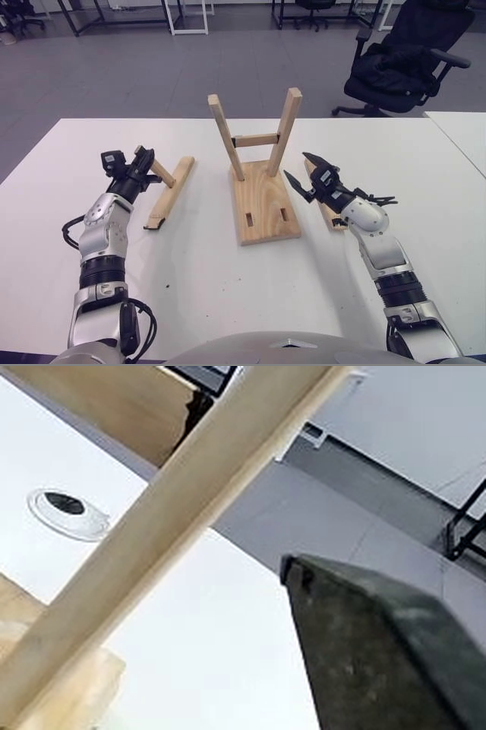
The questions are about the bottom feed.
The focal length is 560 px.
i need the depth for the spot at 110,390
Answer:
about 6.1 inches
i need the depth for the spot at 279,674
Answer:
about 13.4 inches
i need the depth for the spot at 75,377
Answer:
about 6.1 inches
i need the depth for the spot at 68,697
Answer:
about 7.8 inches
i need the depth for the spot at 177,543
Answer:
about 5.9 inches
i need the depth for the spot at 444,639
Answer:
about 2.8 inches
